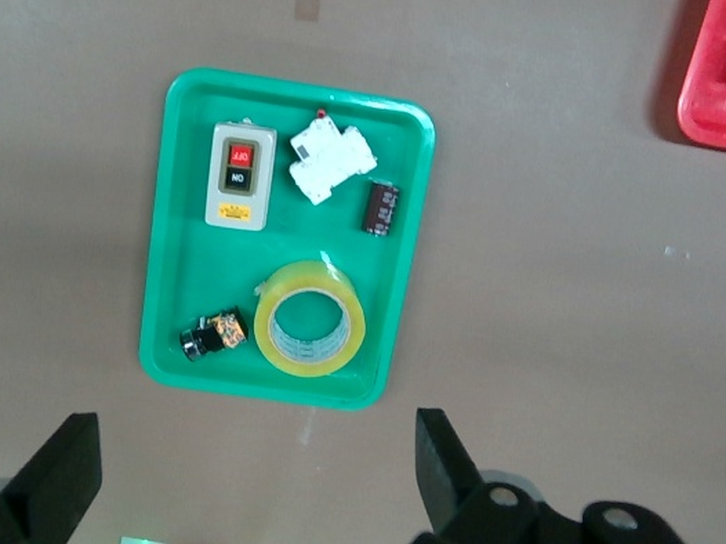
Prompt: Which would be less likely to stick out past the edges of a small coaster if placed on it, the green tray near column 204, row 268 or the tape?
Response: the tape

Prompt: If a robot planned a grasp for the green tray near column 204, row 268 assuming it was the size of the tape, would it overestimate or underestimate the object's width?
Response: underestimate

